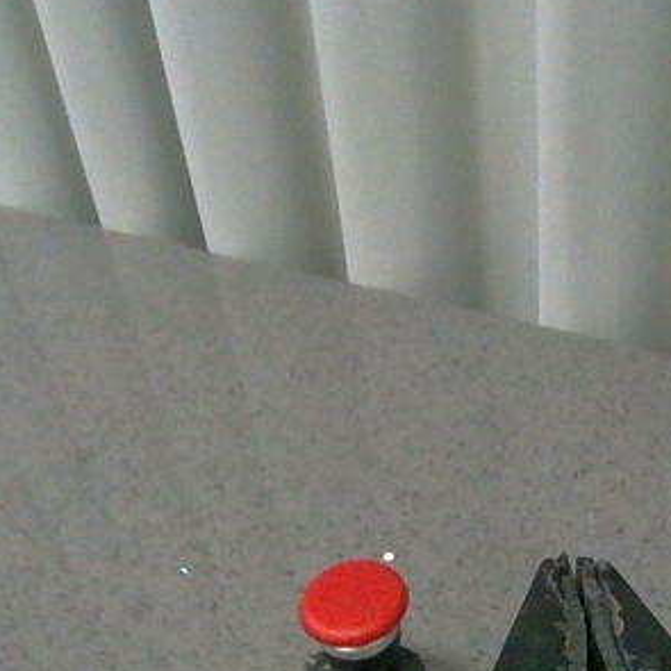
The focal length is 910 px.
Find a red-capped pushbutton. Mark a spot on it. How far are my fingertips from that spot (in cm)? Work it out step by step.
Where the fingertips would meet: pixel (540, 587), depth ≈ 10.0 cm
Red-capped pushbutton: pixel (355, 601), depth ≈ 31.6 cm
Forward = object depth − fingertip depth = 31.6 − 10.0 = 21.6 cm
Right of the fingertips ≈ -4.7 cm
Down from the fingertips ≈ 5.4 cm
Straight-line distance = √(forward² + right² + down²) = √(21.6² + (-4.7)² + 5.4²) = 22.8 cm
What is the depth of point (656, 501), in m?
0.469
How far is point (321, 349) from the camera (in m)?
0.618
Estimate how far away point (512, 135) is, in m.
0.606
